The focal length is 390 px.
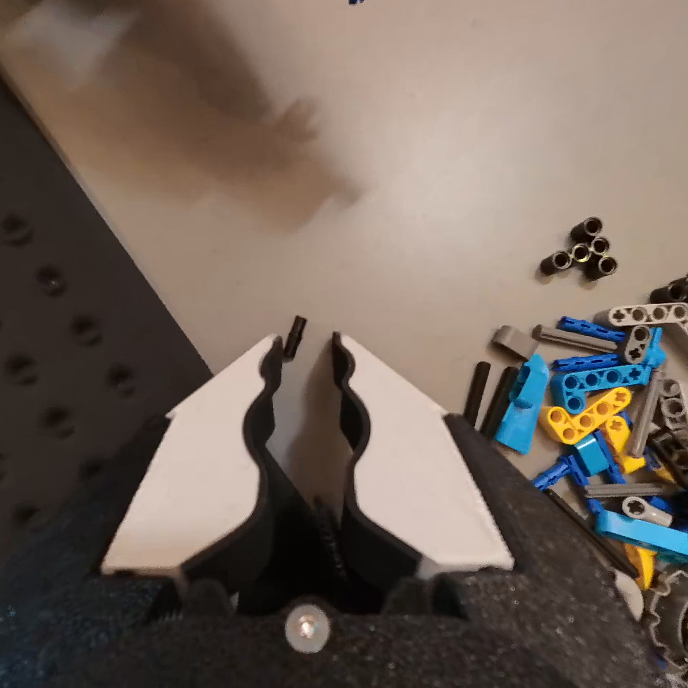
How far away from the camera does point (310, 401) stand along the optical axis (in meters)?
0.154

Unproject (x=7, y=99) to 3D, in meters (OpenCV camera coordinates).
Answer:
(-0.126, -0.091, 0.146)

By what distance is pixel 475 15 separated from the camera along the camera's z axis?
0.177 metres

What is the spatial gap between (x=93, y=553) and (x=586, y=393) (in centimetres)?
17.4

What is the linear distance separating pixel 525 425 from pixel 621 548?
0.205ft

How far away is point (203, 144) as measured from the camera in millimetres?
161

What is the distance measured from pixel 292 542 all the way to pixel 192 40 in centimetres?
20.0

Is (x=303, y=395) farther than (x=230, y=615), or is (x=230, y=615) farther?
(x=303, y=395)

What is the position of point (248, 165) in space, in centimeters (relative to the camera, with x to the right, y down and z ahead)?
(-3.9, -7.1, 16.2)

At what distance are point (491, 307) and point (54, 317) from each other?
0.162 m

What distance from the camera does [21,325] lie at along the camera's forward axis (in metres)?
0.125

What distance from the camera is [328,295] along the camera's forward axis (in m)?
0.160

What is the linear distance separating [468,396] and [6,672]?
149 mm

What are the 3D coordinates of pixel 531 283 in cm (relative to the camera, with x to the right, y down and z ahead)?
(7.5, -2.3, 16.8)

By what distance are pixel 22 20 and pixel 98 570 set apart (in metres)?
0.214

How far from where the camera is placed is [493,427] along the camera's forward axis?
0.509ft

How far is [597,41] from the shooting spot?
0.181m

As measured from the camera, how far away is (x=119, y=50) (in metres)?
0.162

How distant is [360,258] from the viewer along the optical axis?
0.533 ft
